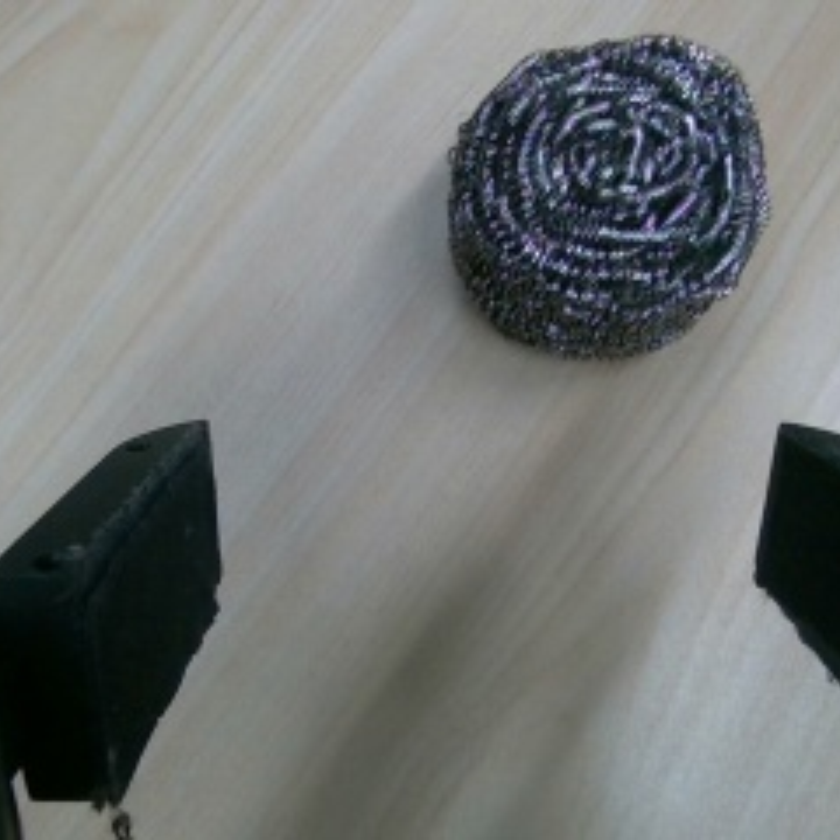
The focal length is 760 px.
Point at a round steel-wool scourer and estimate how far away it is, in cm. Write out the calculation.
Pixel: (610, 194)
Endpoints: (446, 213), (763, 184)
Size in the image = √((763 − 446)² + (213 − 184)²) = 318 px
Physical size ≈ 5.6 cm
Distance = focal length × physical size ÷ size in the image = 760 × 5.6 ÷ 318 = 13.4 cm
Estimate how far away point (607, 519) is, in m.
0.156
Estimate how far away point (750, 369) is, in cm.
16.2
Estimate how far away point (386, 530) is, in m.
0.157
